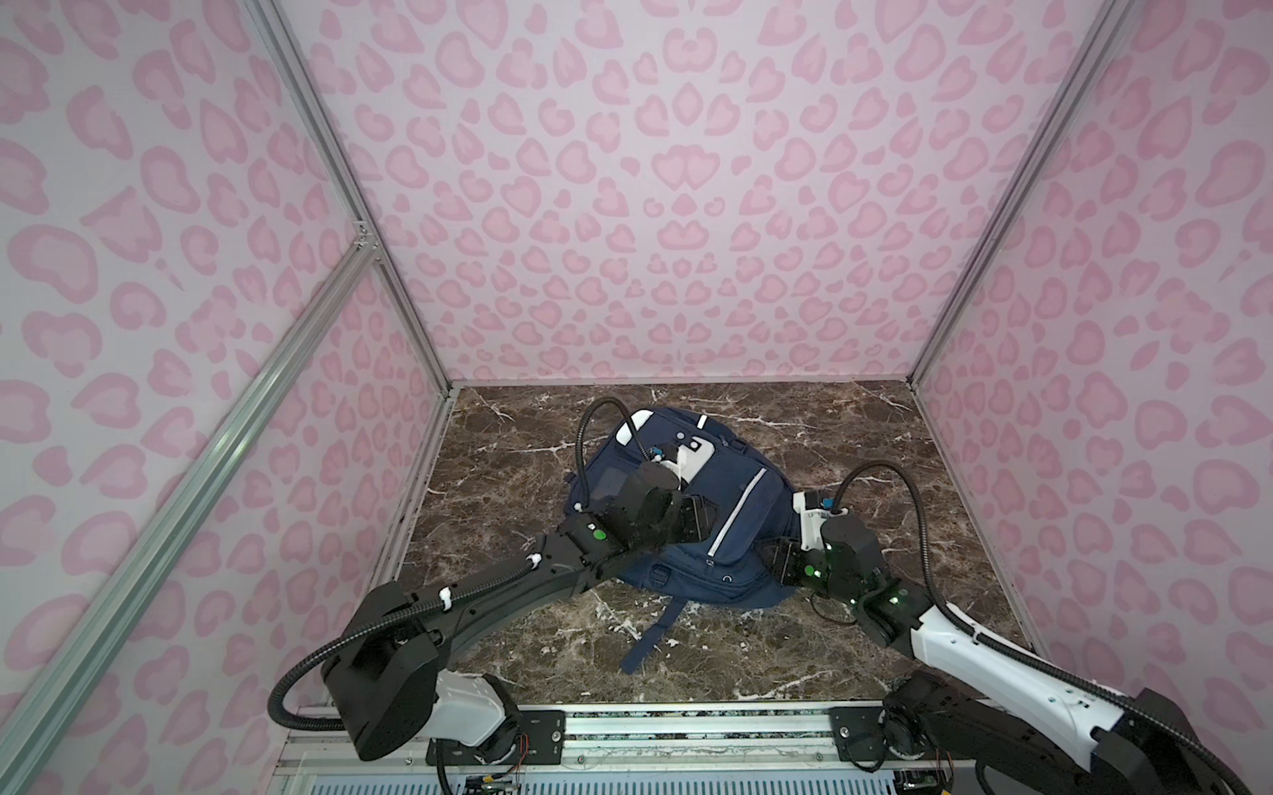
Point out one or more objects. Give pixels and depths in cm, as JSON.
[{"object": "aluminium diagonal frame bar", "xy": [156, 542], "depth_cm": 53.3}]
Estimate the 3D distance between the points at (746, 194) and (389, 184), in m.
0.650
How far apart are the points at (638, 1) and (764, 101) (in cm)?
24.0
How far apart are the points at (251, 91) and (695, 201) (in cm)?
68.9
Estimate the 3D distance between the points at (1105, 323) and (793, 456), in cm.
55.5
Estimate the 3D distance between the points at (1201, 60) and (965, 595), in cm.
82.1
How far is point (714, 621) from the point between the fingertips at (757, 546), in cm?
15.8
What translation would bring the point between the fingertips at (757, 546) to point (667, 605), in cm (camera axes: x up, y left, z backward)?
-11.7, 14.9, -4.7
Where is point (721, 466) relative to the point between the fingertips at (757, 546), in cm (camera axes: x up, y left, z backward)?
12.2, 4.0, -15.0
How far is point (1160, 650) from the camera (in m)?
0.688
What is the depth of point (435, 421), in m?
1.220
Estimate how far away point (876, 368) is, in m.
1.257
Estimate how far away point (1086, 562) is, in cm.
80.3
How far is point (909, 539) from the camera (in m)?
0.961
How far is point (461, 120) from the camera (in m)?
0.825
